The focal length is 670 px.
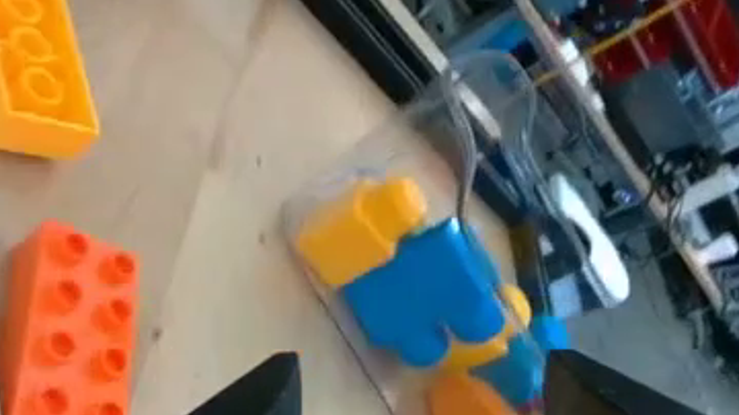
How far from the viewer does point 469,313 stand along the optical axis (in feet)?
1.011

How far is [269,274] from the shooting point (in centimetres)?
29.5

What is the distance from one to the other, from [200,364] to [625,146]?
2392 mm

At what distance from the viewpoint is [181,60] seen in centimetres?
31.9

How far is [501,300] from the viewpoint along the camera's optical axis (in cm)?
32.0

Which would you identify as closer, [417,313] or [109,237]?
[109,237]

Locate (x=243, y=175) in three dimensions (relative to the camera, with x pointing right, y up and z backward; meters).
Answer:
(-0.060, 0.015, -0.314)

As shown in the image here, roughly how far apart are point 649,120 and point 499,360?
2.353m

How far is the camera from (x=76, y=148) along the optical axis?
0.220 m

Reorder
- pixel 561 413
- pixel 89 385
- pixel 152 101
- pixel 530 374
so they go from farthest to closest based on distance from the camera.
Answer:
pixel 530 374 > pixel 152 101 > pixel 89 385 > pixel 561 413

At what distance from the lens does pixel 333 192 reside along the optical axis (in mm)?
314

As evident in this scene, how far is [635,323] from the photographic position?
4.009 metres

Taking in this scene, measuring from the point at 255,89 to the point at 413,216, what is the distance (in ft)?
0.400

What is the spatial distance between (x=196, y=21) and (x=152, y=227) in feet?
0.458

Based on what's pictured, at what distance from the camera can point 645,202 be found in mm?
2465

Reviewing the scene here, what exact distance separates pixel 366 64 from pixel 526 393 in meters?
0.265

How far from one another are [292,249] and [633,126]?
235.9 centimetres

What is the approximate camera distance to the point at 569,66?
2105 millimetres

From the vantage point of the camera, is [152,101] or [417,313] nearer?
[152,101]

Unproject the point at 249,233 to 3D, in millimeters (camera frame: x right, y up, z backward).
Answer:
(-54, -12, -297)

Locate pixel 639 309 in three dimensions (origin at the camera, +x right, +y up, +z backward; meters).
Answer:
(1.664, -0.630, -4.055)

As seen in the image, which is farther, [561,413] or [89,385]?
[89,385]

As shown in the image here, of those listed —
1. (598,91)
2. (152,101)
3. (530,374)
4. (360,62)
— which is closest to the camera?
(152,101)
